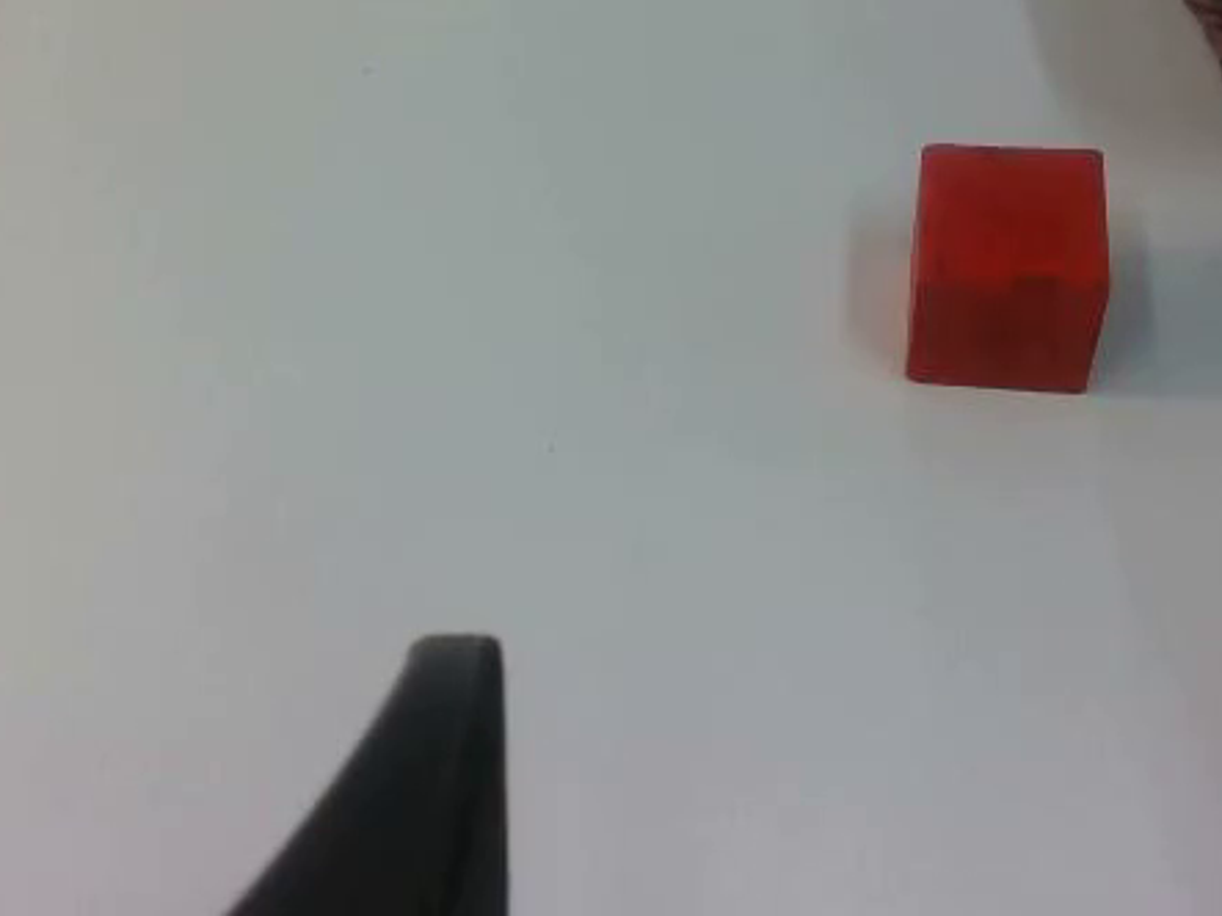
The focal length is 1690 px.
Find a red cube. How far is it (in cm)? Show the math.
Position in the image: (1010, 280)
Edges: (1005, 386), (1015, 149)
Size in the image = √((1015 − 1005)² + (386 − 149)²) = 237 px
True size ≈ 6.6 cm
Distance from the camera = focal length × true size ÷ size in the image = 1690 × 6.6 ÷ 237 = 47.1 cm
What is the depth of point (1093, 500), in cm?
45.1
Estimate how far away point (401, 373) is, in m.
0.499
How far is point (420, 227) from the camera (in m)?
0.536
